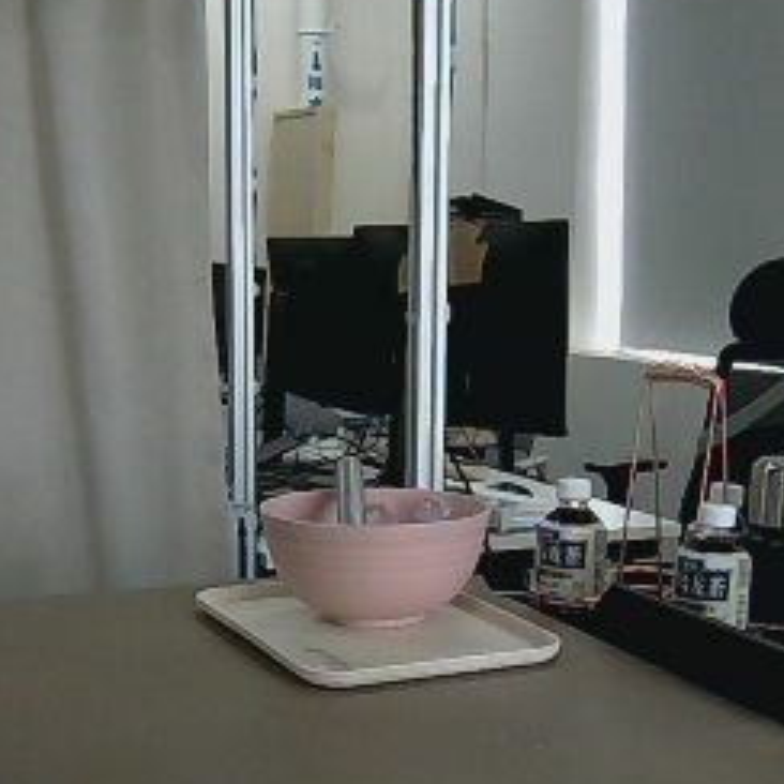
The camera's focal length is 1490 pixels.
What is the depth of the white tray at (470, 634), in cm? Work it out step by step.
Physical span ≈ 25.7 cm
Edge pixels: (237, 630), (557, 651)
Span in pixels = √((557 - 237)² + (651 - 630)²) = 321 px
Depth = focal length · physical span / span in pixels = 1490 · 25.7 / 321 = 119.3 cm
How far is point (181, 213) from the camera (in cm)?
192.1
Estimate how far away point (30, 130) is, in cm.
182.6
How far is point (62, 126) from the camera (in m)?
1.83
